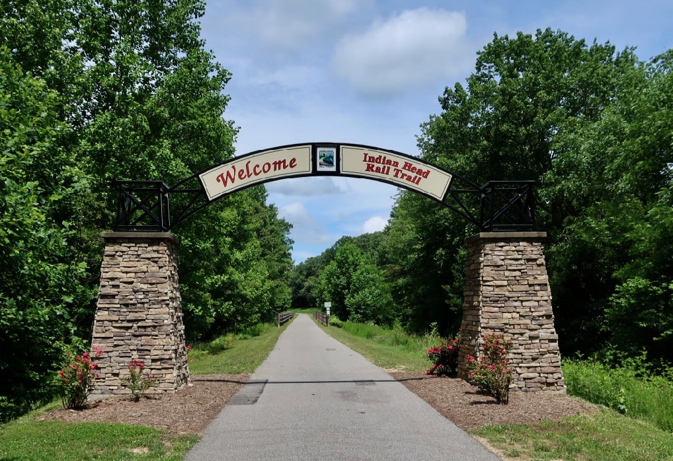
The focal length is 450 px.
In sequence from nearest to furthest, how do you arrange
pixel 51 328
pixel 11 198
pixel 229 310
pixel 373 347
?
pixel 11 198 → pixel 51 328 → pixel 373 347 → pixel 229 310

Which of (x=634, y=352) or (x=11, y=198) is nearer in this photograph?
(x=11, y=198)

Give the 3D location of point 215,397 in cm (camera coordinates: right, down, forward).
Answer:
(-242, 336, 893)

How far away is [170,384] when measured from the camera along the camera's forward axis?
9268mm

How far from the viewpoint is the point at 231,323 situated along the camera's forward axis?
34456 mm

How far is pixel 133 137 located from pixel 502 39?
62.0 ft

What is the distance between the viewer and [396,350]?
19581mm

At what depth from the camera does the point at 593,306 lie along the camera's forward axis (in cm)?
1802

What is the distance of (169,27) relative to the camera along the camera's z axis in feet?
53.8

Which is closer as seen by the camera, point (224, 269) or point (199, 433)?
point (199, 433)

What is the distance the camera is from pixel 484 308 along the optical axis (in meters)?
9.77

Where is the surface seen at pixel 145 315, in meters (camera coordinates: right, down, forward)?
(-4.04, 1.80, 9.43)

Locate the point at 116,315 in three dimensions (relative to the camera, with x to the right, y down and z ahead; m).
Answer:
(-4.64, 1.80, 9.41)

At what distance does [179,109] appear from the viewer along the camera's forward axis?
15.6 m

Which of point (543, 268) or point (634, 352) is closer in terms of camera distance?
point (543, 268)

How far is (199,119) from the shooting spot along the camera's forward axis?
15.7 m

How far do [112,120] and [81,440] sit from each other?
36.3ft

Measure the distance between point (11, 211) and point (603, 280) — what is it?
66.6ft

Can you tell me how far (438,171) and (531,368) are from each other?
473cm

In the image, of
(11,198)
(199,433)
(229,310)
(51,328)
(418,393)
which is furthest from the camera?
(229,310)

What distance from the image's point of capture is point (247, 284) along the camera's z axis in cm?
2696

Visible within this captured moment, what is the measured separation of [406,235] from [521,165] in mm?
12632

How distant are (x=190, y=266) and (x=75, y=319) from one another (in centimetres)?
464
